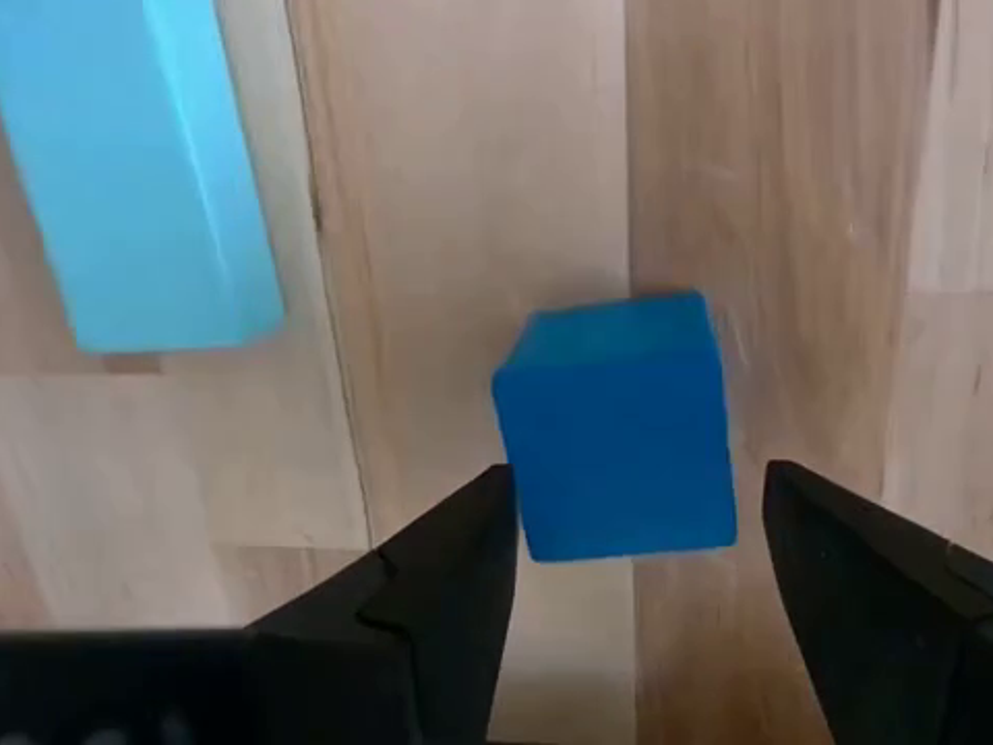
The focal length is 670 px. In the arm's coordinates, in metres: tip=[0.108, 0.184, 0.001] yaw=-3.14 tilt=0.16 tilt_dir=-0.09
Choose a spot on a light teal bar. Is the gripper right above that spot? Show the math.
Light teal bar: at (106, 69)
Spot straight below the gripper: (650, 488)
Offset right in the image ≈ -0.079 m
Offset up in the image ≈ 0.063 m
Image right, in the arm's axes = (cos(yaw), sin(yaw)) = (cos(-3.14), sin(-3.14)) = (-1.000, -0.002)
Image up, in the arm's axes = (-sin(yaw), cos(yaw)) = (0.002, -1.000)
Move = offset right × image right + offset up × image up = -0.079 × (-1.000, -0.002) + 0.063 × (0.002, -1.000) = (0.079, -0.063) m
New position = tip + move = (0.108, 0.184) + (0.079, -0.063) = (0.187, 0.121) m
Distance to move = √(0.079² + (-0.063)²) = 0.101 m
Lined up (within 0.02 m)? 0.101 ≥ 0.02, so no
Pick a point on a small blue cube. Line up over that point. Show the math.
Small blue cube: at (607, 392)
Spot straight below the gripper: (650, 488)
Offset right in the image ≈ -0.006 m
Offset up in the image ≈ 0.022 m
Image right, in the arm's axes = (cos(yaw), sin(yaw)) = (cos(-3.14), sin(-3.14)) = (-1.000, -0.002)
Image up, in the arm's axes = (-sin(yaw), cos(yaw)) = (0.002, -1.000)
Move = offset right × image right + offset up × image up = -0.006 × (-1.000, -0.002) + 0.022 × (0.002, -1.000) = (0.006, -0.022) m
New position = tip + move = (0.108, 0.184) + (0.006, -0.022) = (0.114, 0.162) m
Distance to move = √(0.006² + (-0.022)²) = 0.023 m
Lined up before the move (within 0.02 m)? 0.023 ≥ 0.02, so no
